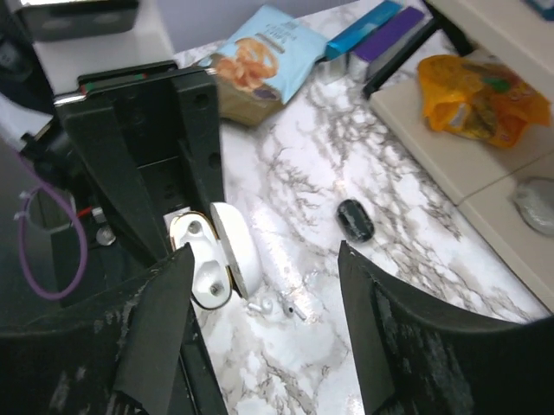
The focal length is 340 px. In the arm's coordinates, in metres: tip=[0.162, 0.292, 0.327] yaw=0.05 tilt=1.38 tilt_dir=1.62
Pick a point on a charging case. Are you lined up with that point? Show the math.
Charging case: at (222, 245)
Spot straight below the gripper: (267, 275)
Error right in the picture ~ -0.024 m
Error up in the picture ~ 0.017 m
Picture right, in the arm's axes = (cos(yaw), sin(yaw)) = (cos(0.05), sin(0.05)) = (0.999, 0.050)
Picture up, in the arm's axes = (-sin(yaw), cos(yaw)) = (-0.050, 0.999)
Move = error right * picture right + error up * picture up = -0.024 * (0.999, 0.050) + 0.017 * (-0.050, 0.999) = (-0.025, 0.016) m
Target = tip + move = (0.162, 0.292) + (-0.025, 0.016) = (0.137, 0.308) m
Length of the move = sqrt((-0.025)**2 + 0.016**2) = 0.030 m
Lined up (within 0.02 m)? 0.030 >= 0.02, so no
